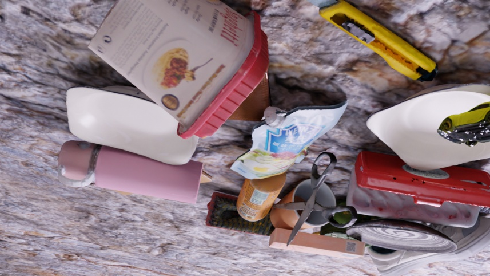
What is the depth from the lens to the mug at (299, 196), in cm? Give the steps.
Opposite edges: (279, 202), (336, 202)
True size across the view ≈ 9.6 cm
Apparent size = 336 - 279 = 57 px
Focal length ≈ 520 px
Distance from the camera = focal length · true size / apparent size = 520 · 9.6 / 57 = 87.6 cm
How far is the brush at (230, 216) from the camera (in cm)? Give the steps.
Opposite edges: (206, 216), (274, 228)
True size across the view ≈ 12.5 cm
Apparent size = √((274 - 206)² + (228 - 216)²) = 69 px
Distance from the camera = focal length · true size / apparent size = 520 · 12.5 / 69 = 94.2 cm
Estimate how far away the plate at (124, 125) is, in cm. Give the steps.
Opposite edges: (65, 102), (198, 139)
True size across the view ≈ 17.9 cm
Apparent size = √((198 - 65)² + (139 - 102)²) = 138 px
Distance from the camera = focal length · true size / apparent size = 520 · 17.9 / 138 = 67.4 cm
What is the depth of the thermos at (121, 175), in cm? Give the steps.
Opposite edges: (57, 160), (199, 183)
True size across the view ≈ 21.1 cm
Apparent size = √((199 - 57)² + (183 - 160)²) = 144 px
Distance from the camera = focal length · true size / apparent size = 520 · 21.1 / 144 = 76.2 cm
